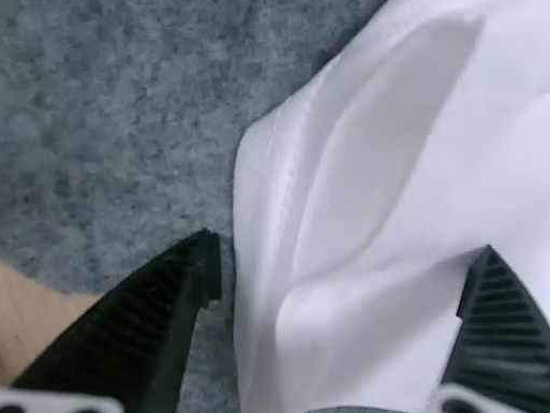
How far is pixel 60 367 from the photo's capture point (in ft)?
0.27

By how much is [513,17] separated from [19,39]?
0.319ft

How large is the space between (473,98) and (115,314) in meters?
0.09

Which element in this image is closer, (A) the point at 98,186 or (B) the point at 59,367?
(B) the point at 59,367

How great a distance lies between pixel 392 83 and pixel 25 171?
0.271ft

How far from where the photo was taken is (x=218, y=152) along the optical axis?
108 mm

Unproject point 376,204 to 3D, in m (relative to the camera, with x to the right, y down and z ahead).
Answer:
(0.023, -0.001, 0.112)

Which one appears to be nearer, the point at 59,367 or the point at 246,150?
the point at 59,367

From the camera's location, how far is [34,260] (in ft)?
0.39

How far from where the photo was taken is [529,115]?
4.18 inches

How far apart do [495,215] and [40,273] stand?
11.1 cm

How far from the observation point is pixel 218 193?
113 millimetres

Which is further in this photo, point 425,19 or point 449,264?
point 449,264

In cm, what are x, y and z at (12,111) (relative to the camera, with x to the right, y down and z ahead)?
(-5.6, -2.0, 10.1)

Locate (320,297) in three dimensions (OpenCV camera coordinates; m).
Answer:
(0.011, 0.022, 0.122)

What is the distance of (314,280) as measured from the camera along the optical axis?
12.0 cm

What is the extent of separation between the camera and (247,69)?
0.325 feet

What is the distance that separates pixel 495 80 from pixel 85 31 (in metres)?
0.08

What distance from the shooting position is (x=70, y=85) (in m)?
0.10

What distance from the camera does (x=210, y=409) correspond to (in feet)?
0.49

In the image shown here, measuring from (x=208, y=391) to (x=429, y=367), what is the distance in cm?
6.2
